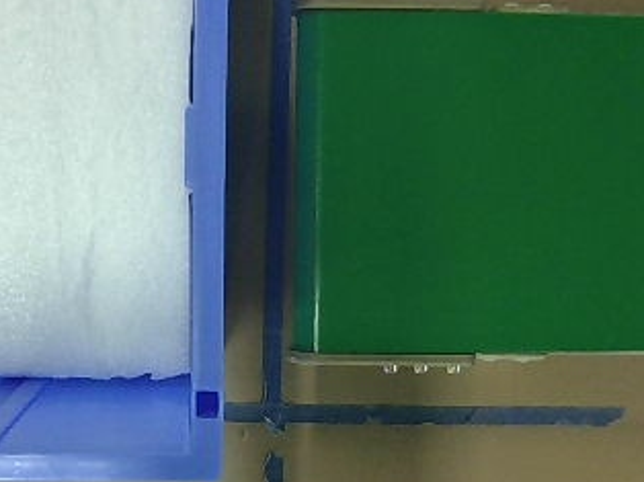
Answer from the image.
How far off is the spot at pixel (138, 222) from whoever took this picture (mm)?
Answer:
around 446 millimeters
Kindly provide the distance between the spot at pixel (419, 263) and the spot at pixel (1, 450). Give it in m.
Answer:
around 0.194 meters
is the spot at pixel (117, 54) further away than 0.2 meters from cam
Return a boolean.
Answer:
true
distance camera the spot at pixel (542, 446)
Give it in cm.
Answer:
around 51.3 centimeters
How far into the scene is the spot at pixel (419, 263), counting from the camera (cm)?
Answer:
around 42.5 centimeters
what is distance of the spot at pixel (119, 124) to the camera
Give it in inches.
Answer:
around 17.5 inches
